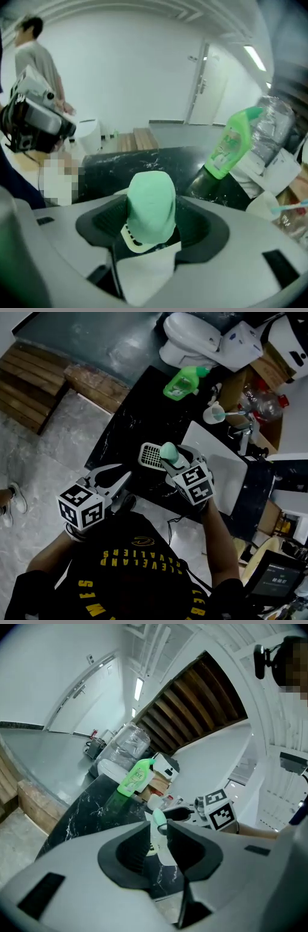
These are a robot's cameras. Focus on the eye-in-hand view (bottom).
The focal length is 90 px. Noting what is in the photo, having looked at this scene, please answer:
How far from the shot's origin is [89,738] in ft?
9.26

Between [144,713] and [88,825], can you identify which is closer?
[88,825]

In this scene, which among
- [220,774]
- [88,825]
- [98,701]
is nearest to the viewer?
[88,825]

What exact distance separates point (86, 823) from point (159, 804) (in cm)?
40.8

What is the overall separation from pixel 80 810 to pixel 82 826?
0.05m

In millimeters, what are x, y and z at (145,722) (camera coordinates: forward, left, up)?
(2080, 234, 1405)

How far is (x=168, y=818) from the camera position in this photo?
279 mm

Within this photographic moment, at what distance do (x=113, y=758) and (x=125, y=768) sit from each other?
0.23m

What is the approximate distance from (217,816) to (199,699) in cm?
197.2

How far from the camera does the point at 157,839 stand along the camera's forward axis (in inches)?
13.19

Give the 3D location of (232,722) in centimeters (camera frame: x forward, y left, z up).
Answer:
(114.0, -141.4, 101.1)

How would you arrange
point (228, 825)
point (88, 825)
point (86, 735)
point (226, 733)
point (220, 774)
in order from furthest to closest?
point (86, 735) > point (226, 733) > point (220, 774) > point (88, 825) > point (228, 825)

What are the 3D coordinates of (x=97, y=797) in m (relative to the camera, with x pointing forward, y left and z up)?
(0.289, 0.196, -0.068)

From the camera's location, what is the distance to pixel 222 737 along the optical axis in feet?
4.68

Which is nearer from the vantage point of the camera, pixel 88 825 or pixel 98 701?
pixel 88 825

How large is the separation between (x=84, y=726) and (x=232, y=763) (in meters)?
3.73

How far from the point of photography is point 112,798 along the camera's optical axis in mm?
355

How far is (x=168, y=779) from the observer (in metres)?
1.43

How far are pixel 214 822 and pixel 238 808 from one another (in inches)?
73.08

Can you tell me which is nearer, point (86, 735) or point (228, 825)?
point (228, 825)

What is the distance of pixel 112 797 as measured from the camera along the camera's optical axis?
364mm

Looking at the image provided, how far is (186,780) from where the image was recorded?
5.155 feet

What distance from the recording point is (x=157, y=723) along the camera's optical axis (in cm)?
205.8
